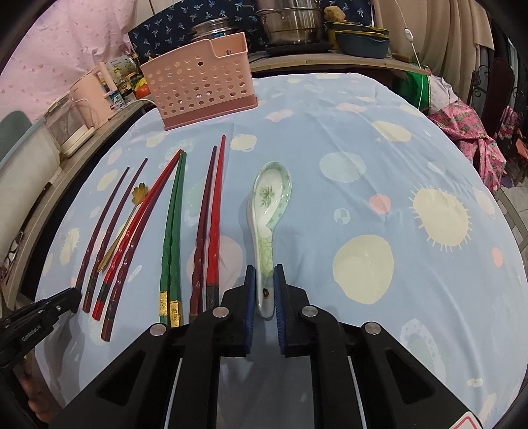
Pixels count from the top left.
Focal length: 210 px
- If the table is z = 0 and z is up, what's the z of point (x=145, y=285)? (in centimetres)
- 0 centimetres.
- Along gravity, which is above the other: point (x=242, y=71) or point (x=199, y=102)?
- Point (x=242, y=71).
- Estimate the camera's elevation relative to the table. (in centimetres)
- 12 centimetres.
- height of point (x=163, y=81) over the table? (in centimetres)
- 9 centimetres.
